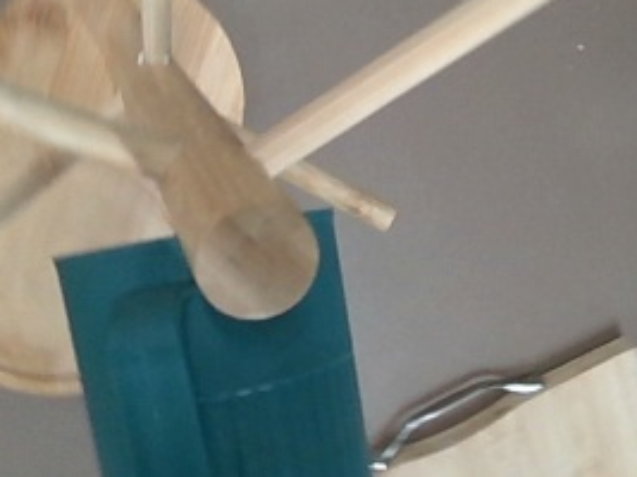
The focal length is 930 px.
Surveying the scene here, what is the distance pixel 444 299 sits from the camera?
53.5 cm

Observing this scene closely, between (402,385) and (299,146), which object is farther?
(402,385)

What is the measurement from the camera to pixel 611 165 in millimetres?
536

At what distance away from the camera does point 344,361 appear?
0.235 metres

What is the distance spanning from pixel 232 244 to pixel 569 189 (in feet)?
1.300

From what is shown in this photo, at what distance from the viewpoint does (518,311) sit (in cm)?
55.2

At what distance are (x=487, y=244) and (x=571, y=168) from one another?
0.064 metres

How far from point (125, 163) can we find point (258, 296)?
54 mm

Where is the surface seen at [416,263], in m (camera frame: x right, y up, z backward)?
(0.055, -0.014, -0.522)

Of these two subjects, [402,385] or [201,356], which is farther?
[402,385]

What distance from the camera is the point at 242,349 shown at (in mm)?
214

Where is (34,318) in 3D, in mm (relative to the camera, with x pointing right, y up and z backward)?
(-143, -40, -460)

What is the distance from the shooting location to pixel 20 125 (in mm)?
191

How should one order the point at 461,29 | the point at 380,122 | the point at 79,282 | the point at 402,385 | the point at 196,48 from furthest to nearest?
1. the point at 402,385
2. the point at 380,122
3. the point at 196,48
4. the point at 79,282
5. the point at 461,29

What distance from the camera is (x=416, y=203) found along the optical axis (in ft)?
1.671

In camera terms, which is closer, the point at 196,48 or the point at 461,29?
the point at 461,29

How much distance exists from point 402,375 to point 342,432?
0.314 meters

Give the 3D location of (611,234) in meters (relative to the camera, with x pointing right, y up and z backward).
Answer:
(0.173, 0.002, -0.552)

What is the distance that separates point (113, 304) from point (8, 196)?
24.1 cm

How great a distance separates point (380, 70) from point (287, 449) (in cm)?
9.3

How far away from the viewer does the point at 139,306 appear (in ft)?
0.703

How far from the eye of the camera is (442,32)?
0.638ft

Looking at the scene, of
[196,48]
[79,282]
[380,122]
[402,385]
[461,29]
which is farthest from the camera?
[402,385]
